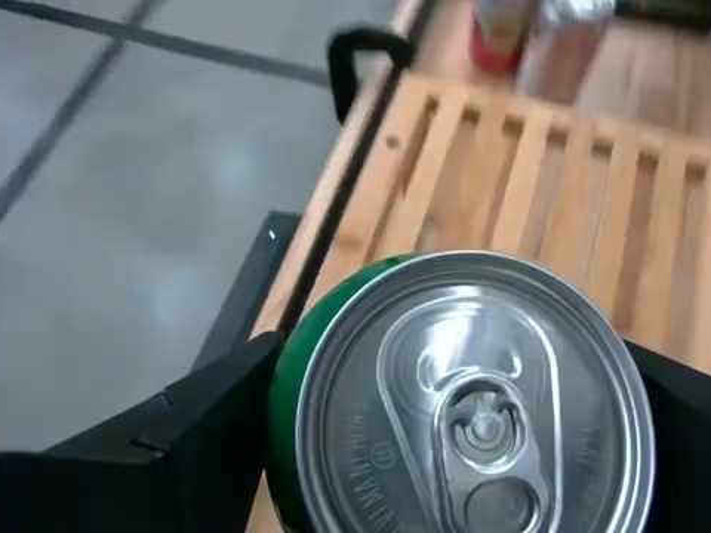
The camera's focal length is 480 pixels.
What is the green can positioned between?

It is between the black fingers of the gripper.

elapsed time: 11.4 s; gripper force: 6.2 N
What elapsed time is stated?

The stated elapsed time is 11.4 s.

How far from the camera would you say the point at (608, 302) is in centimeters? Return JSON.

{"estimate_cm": 24}

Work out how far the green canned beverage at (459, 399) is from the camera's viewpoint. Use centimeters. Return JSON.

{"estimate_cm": 7}

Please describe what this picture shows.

A green can with a silver top is held between black gripper fingers above a slatted wooden surface, with a gray tiled floor to the left and other containers blurred in the background.

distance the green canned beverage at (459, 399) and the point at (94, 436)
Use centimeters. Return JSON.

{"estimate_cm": 5}

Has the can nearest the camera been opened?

No, it is still sealed.

